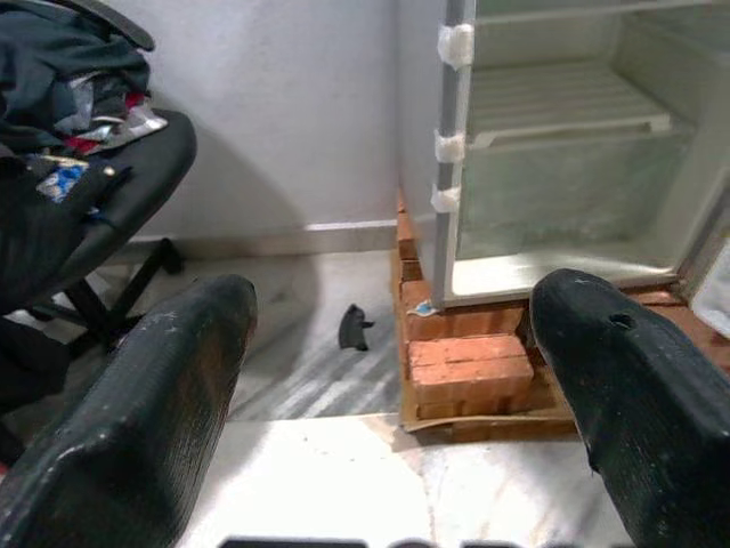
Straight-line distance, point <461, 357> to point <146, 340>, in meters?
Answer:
Just about 0.812 meters.
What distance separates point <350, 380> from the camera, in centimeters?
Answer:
The depth is 97.4 centimeters.
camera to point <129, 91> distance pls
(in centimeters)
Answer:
About 77.7 centimeters from the camera.
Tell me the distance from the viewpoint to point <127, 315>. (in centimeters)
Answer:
Roughly 113.7 centimeters from the viewpoint.
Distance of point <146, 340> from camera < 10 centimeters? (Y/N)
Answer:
Y
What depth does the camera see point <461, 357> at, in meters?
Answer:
It's about 0.840 meters away.
